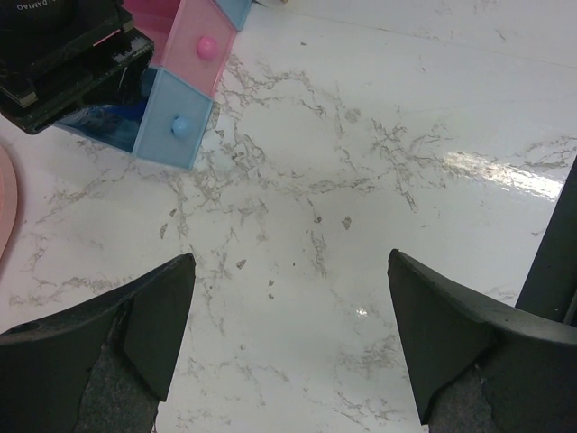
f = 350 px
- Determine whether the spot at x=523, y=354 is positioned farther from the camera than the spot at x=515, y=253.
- nope
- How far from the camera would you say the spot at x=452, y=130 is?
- approximately 0.281 metres
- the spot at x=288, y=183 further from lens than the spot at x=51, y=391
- yep
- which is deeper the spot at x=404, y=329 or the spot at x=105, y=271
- the spot at x=105, y=271
